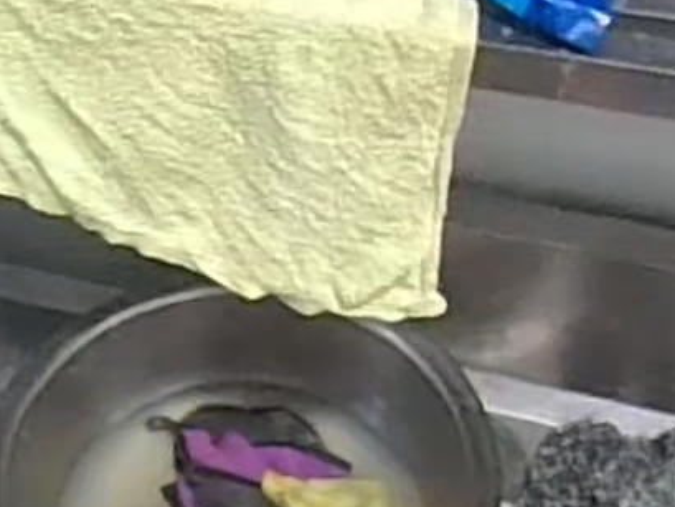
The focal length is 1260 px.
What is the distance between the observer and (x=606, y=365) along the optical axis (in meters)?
1.074

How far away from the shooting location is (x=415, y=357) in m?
0.916

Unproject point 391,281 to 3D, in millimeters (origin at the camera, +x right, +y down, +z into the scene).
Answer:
(27, 14, 639)

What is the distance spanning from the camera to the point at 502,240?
104.2 centimetres

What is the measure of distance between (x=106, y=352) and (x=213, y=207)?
33.0cm

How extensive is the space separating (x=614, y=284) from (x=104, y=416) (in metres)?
0.425

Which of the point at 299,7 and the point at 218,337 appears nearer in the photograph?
the point at 299,7

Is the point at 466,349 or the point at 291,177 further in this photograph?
the point at 466,349

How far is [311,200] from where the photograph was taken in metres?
0.610

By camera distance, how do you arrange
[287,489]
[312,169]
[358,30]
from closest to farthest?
[358,30]
[312,169]
[287,489]

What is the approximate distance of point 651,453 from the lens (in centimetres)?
94.9

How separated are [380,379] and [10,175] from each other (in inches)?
14.49

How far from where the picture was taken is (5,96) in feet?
2.025

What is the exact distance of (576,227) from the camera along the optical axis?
1032mm

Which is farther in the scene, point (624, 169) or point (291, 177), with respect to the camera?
point (624, 169)

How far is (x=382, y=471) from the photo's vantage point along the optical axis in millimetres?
936

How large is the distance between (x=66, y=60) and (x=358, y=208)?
157 mm

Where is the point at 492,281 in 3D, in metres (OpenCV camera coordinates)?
(0.125, 0.023, 1.046)

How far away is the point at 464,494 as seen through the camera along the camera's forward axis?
878 millimetres

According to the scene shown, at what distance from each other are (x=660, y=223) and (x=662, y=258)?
31 mm

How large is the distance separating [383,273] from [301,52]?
13.5 cm

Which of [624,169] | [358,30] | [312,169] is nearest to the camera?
[358,30]

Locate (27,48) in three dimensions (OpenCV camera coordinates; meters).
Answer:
(-0.149, -0.099, 0.594)
